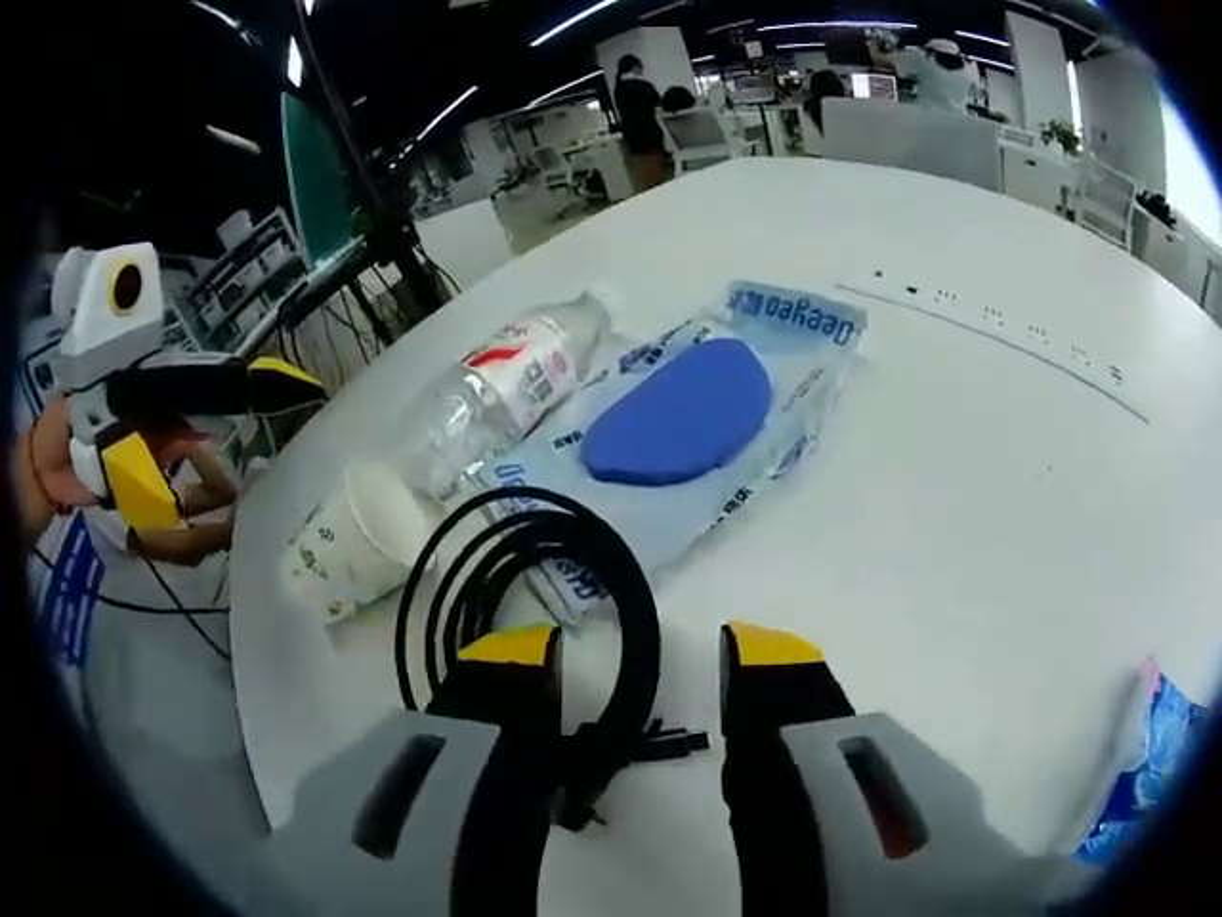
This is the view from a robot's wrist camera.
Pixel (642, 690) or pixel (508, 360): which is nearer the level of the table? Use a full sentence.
Of pixel (642, 690) and pixel (508, 360), pixel (642, 690) is lower.

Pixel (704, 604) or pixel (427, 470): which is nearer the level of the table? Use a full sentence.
Of pixel (704, 604) and pixel (427, 470), pixel (704, 604) is lower.

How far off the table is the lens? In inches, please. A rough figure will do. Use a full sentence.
The camera is 6 in above the table.

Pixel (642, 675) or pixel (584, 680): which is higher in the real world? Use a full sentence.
Of pixel (642, 675) and pixel (584, 680), pixel (642, 675) is higher.

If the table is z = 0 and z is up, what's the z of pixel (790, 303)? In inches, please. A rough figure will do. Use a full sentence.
Pixel (790, 303) is 1 in above the table.

